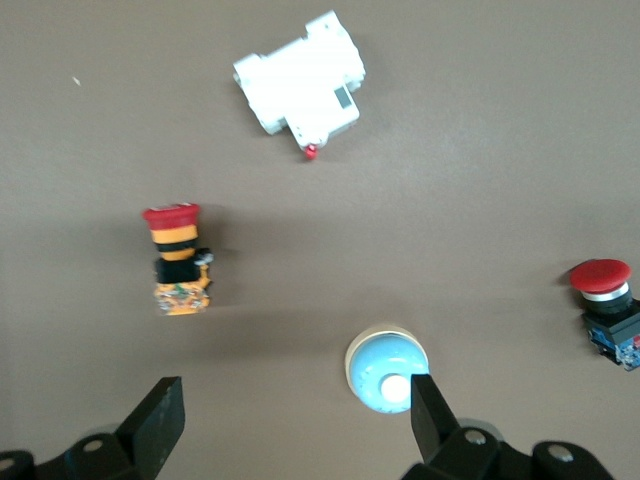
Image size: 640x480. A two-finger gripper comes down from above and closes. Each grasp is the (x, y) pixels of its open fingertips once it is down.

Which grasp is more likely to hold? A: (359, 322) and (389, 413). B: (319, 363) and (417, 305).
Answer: A

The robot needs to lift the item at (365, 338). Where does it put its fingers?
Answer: [[333, 382], [433, 341]]

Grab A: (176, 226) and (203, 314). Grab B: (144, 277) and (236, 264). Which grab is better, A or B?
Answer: B

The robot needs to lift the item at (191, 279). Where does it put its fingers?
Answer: [[148, 260], [228, 252]]

